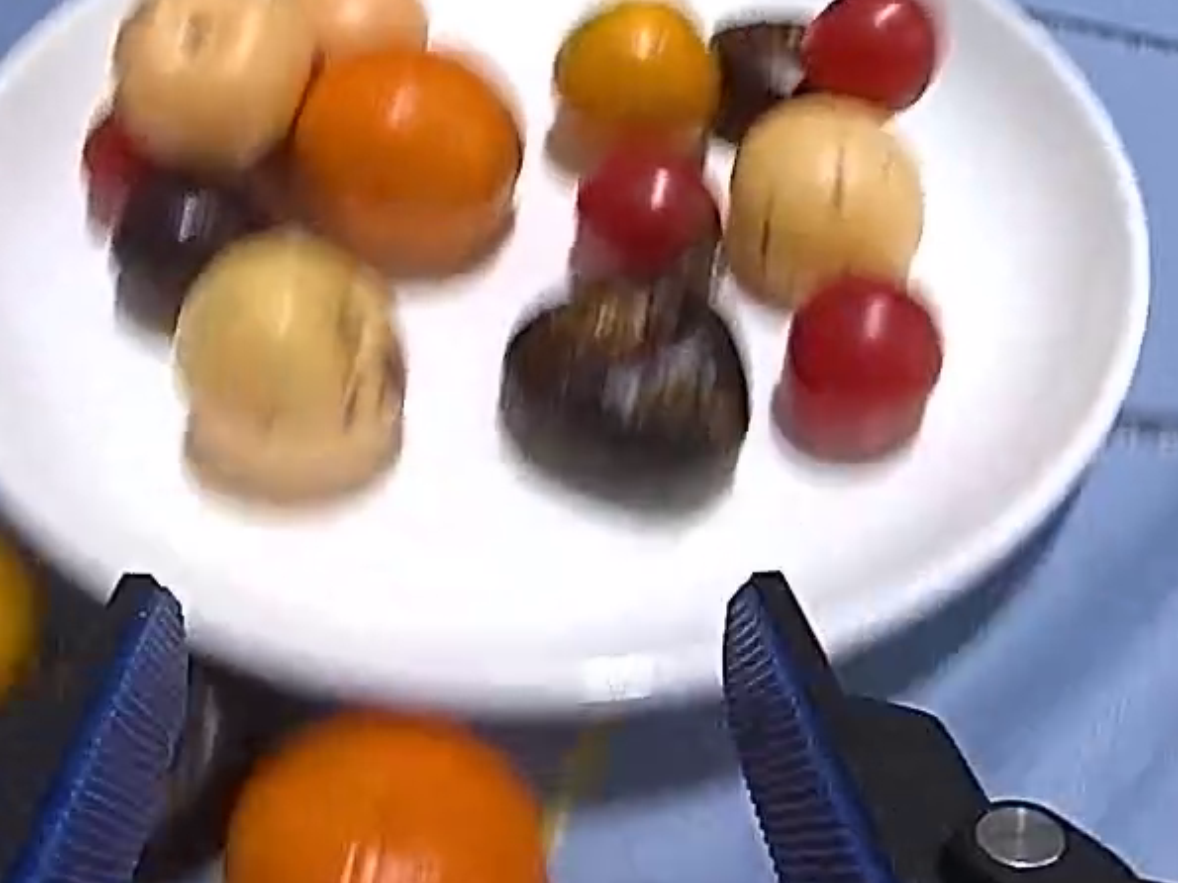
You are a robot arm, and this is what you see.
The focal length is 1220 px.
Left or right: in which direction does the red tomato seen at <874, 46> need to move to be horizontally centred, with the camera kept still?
left
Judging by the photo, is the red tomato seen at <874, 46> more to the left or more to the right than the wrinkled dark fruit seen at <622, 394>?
right
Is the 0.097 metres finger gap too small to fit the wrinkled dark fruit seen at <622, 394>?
no
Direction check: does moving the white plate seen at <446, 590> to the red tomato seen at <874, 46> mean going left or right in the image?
right
